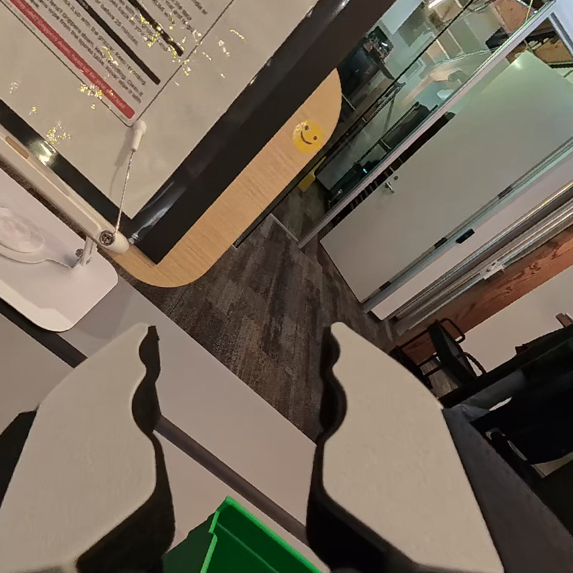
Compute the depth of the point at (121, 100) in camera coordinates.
approximately 33.7 centimeters

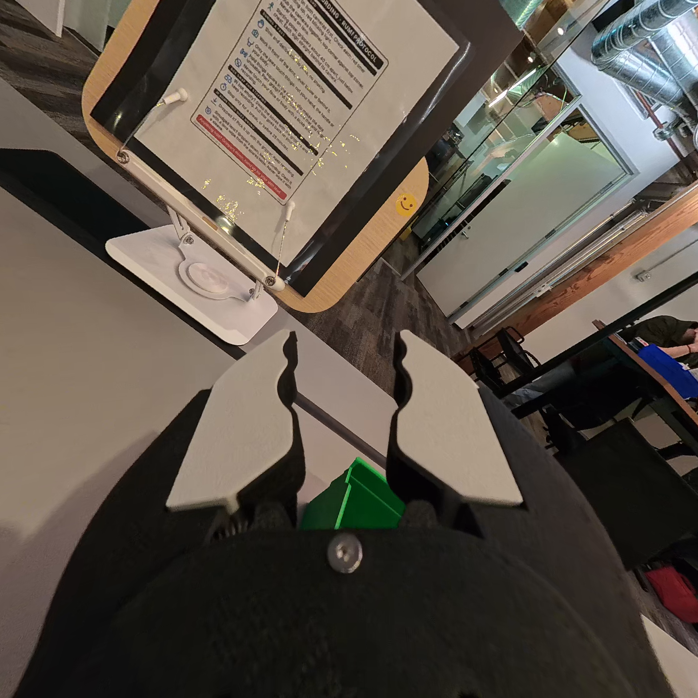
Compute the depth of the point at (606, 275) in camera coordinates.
approximately 234.4 centimeters

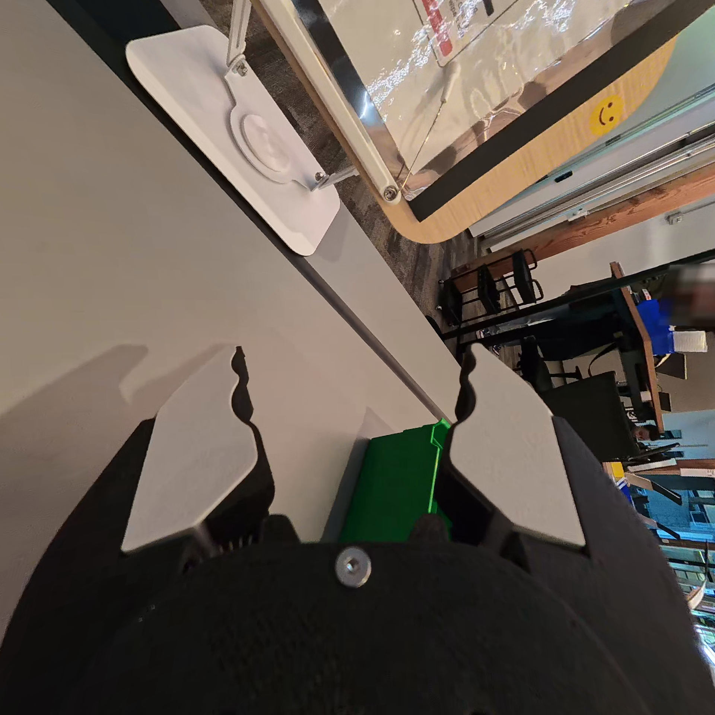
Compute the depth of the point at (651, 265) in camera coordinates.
approximately 431.8 centimeters

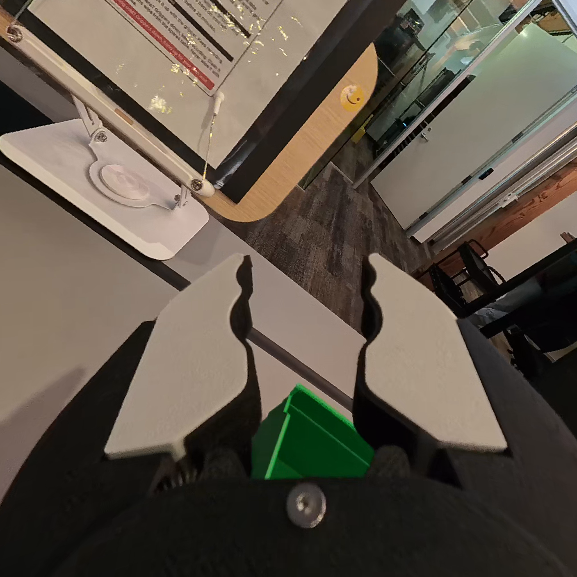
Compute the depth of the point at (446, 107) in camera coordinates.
approximately 386.3 centimeters

